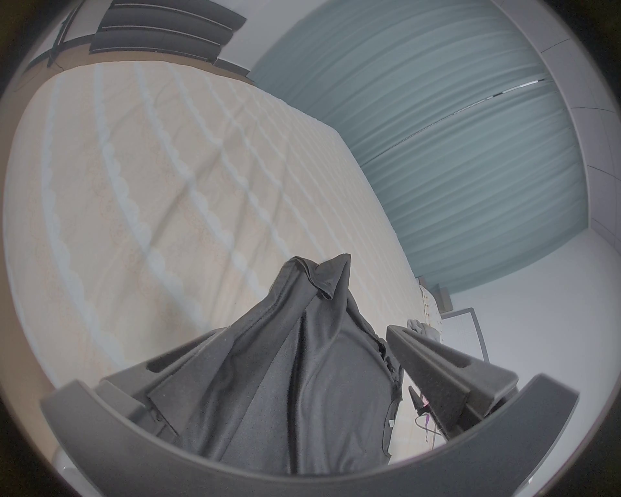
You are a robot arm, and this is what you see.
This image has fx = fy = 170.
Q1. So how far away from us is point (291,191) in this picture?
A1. about 12.4 in

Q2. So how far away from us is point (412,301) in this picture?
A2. about 34.3 in

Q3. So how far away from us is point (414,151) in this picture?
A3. about 44.2 in

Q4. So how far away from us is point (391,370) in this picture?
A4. about 14.7 in

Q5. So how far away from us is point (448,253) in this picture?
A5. about 53.7 in

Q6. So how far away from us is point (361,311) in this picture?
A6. about 14.1 in

